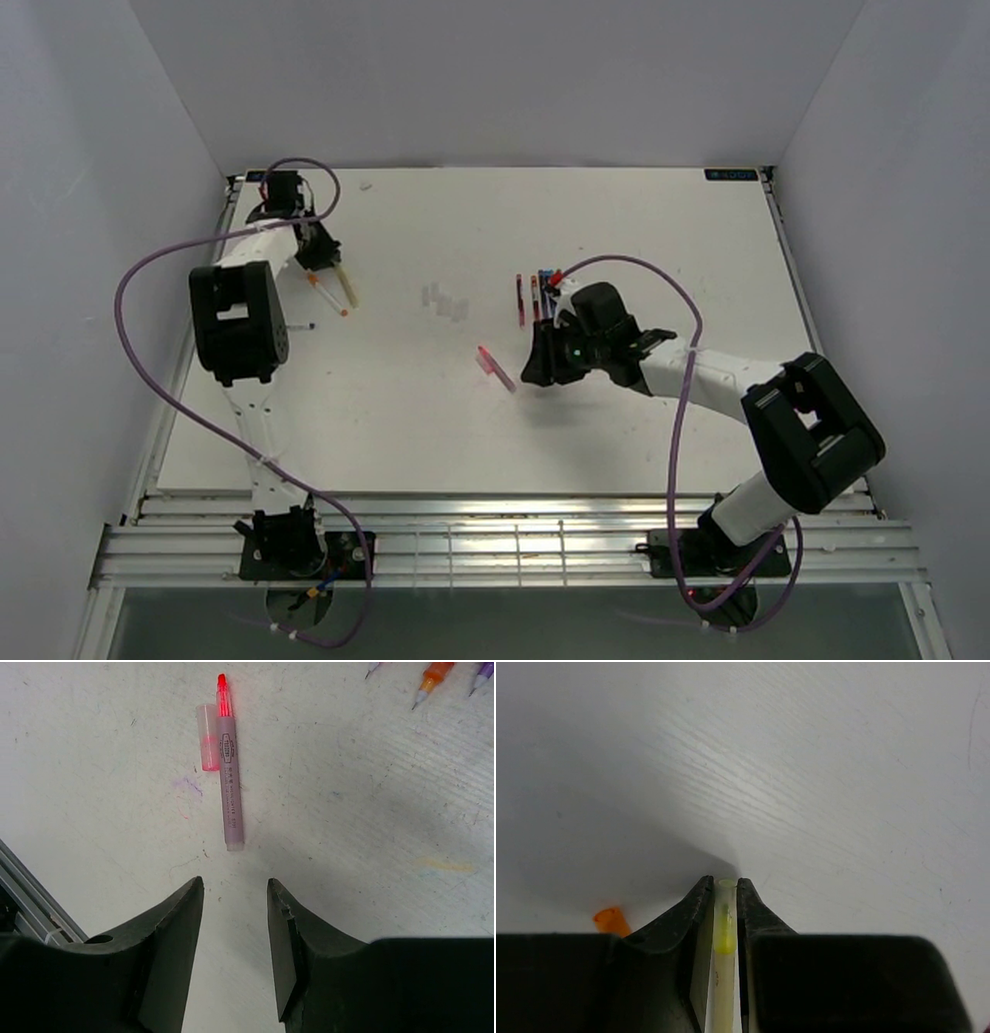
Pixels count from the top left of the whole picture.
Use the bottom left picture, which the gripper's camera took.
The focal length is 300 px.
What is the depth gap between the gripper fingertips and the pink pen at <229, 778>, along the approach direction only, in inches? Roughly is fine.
3 inches
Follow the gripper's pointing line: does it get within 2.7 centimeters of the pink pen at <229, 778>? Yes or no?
yes
